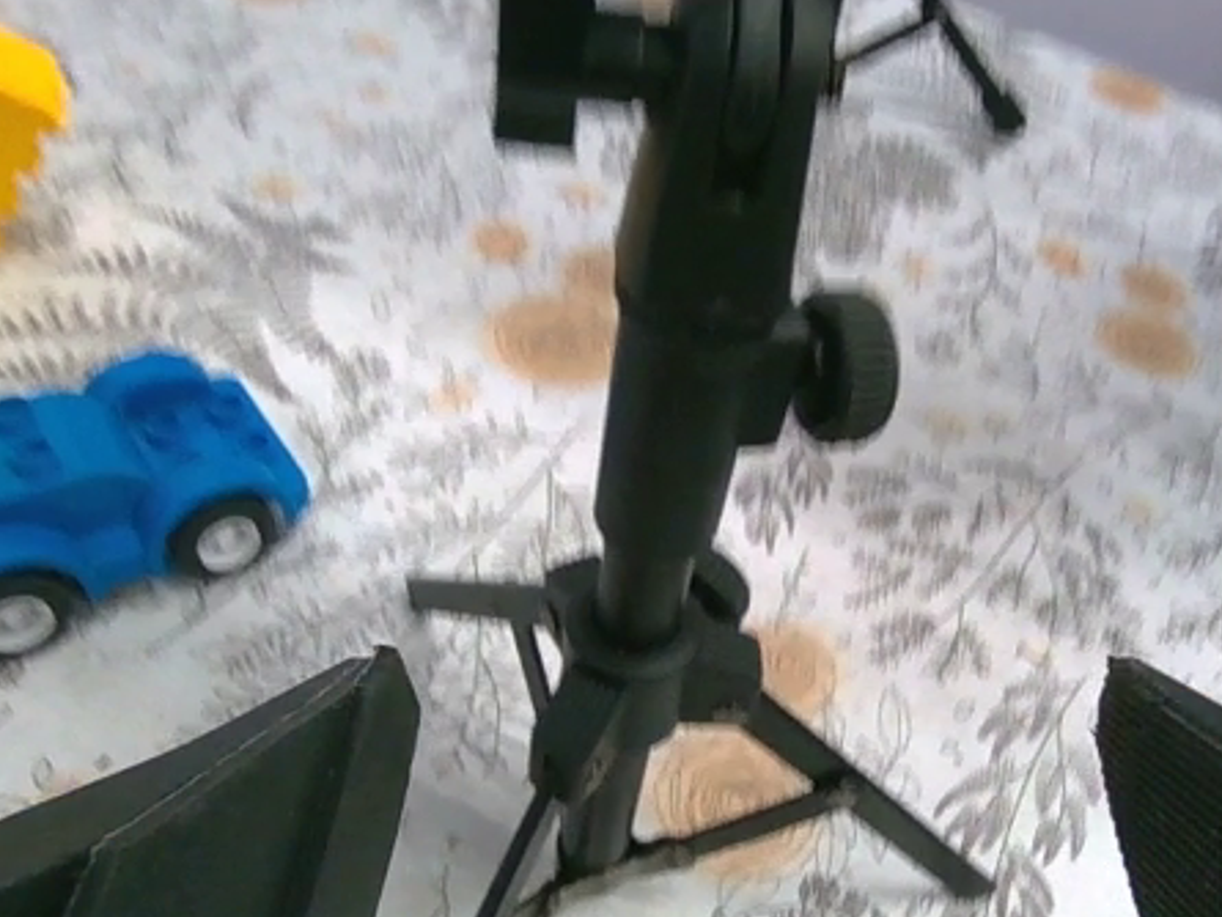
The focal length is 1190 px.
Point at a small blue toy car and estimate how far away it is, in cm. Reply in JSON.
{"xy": [26, 503], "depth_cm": 25.9}
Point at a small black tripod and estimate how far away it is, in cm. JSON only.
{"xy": [737, 358], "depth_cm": 14.2}
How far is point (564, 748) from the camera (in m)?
0.186
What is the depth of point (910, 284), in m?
0.443
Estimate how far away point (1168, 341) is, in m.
0.451
